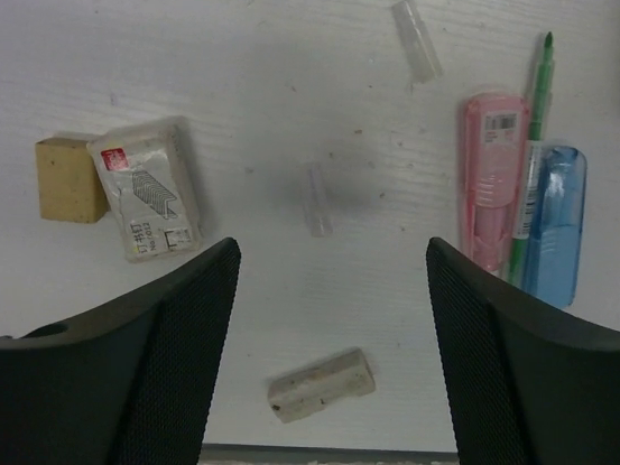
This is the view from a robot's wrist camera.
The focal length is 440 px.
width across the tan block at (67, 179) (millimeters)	24
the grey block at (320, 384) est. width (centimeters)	2
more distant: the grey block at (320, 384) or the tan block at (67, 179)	grey block
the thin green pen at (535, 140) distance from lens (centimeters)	19
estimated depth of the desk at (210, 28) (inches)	7
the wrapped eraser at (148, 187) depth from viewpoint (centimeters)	17
